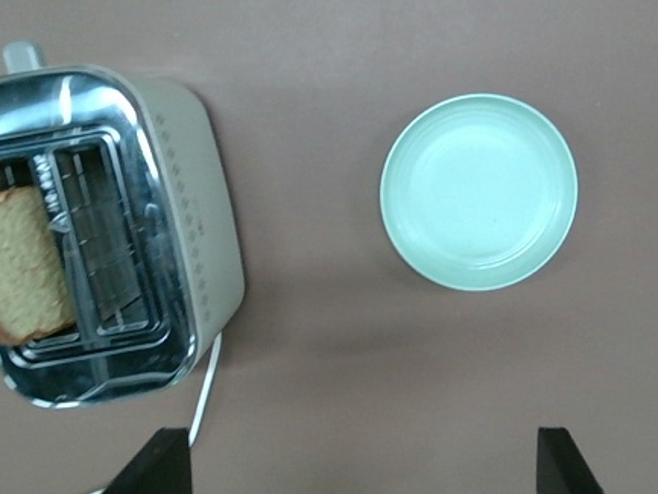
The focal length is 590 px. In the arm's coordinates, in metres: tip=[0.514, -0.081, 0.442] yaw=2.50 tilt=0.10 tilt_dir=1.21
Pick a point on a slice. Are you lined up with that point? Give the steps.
Slice: at (14, 295)
Where the gripper would land: (380, 201)
Gap right in the picture: about -0.251 m
Gap up in the picture: about -0.032 m
Picture right, in the arm's axes = (cos(yaw), sin(yaw)) = (cos(2.50), sin(2.50)) = (-0.801, 0.598)
Picture up, in the arm's axes = (-sin(yaw), cos(yaw)) = (-0.598, -0.801)
Move = gap right * picture right + gap up * picture up = -0.251 * (-0.801, 0.598) + (-0.032) * (-0.598, -0.801) = (0.220, -0.124) m
Goal = tip + move = (0.514, -0.081) + (0.220, -0.124) = (0.734, -0.205) m
Length of the move = sqrt(0.220^2 + (-0.124)^2) = 0.253 m
Lined up (within 0.02 m)? 0.253 >= 0.02, so no
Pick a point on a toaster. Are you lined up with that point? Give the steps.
Toaster: at (116, 149)
Where the gripper would land: (380, 201)
Gap right in the picture: about -0.183 m
Gap up in the picture: about 0.066 m
Picture right, in the arm's axes = (cos(yaw), sin(yaw)) = (cos(2.50), sin(2.50)) = (-0.801, 0.598)
Picture up, in the arm's axes = (-sin(yaw), cos(yaw)) = (-0.598, -0.801)
Move = gap right * picture right + gap up * picture up = -0.183 * (-0.801, 0.598) + 0.066 * (-0.598, -0.801) = (0.107, -0.162) m
Goal = tip + move = (0.514, -0.081) + (0.107, -0.162) = (0.621, -0.243) m
Length of the move = sqrt(0.107^2 + (-0.162)^2) = 0.194 m
Lined up (within 0.02 m)? 0.194 >= 0.02, so no
